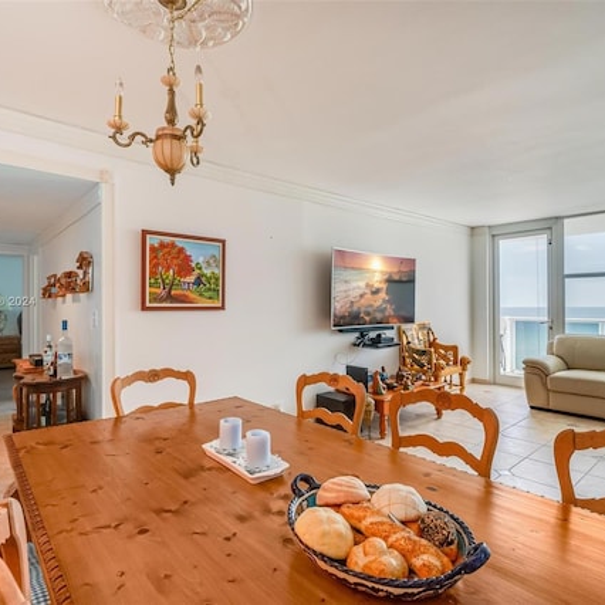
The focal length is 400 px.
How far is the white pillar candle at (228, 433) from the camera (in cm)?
145.0
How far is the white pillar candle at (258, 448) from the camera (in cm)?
129.0
